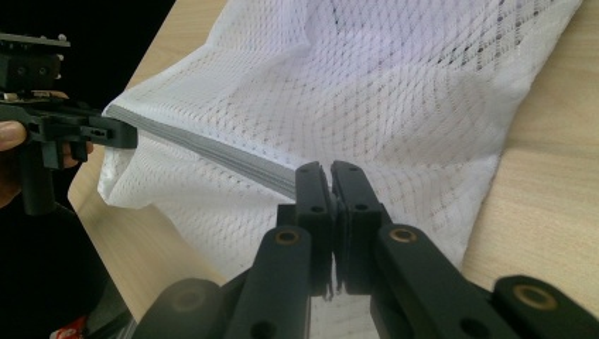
Is point (403, 17) in front of point (62, 150), as seen from the camera? -> yes
What distance is there between point (160, 65) and point (496, 221), in mm? -> 457
closest to cam between point (464, 55) and point (160, 65)? -> point (464, 55)
Quick one: depth of point (496, 221), in mm? -> 126
